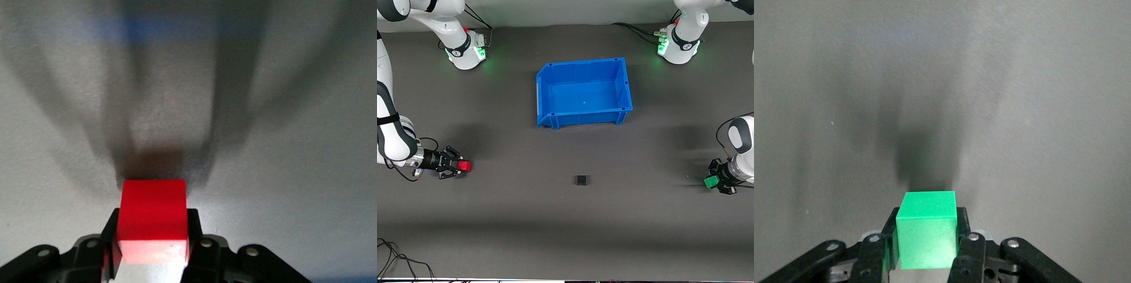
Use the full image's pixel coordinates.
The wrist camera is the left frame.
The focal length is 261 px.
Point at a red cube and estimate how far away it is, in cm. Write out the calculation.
Pixel: (152, 220)
Opposite edges: (151, 179), (151, 263)
Size in pixels = 263 − 179 = 84 px
Actual size ≈ 4.5 cm
Depth = focal length × actual size ÷ size in pixels = 261 × 4.5 ÷ 84 = 14.0 cm
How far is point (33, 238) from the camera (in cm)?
20.5
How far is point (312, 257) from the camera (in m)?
0.28
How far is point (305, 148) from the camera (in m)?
0.13
